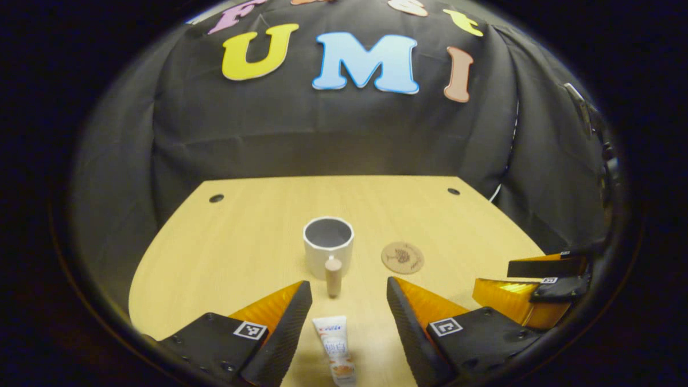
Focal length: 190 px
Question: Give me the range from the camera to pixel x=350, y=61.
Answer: 19.5 in.

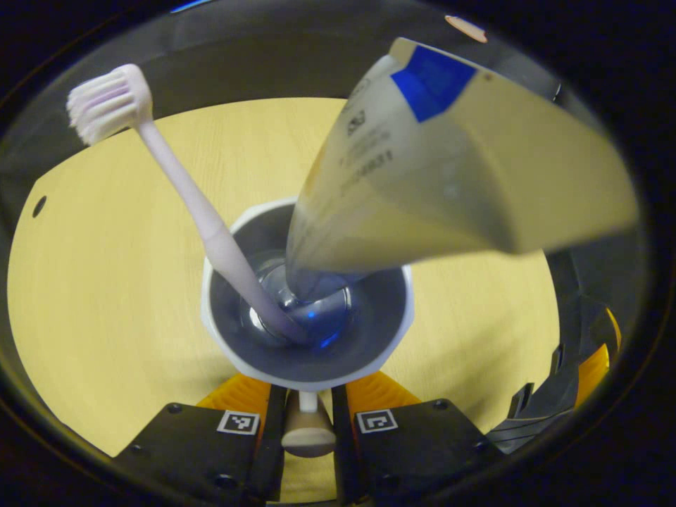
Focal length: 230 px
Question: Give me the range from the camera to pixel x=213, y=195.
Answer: 9.4 in.

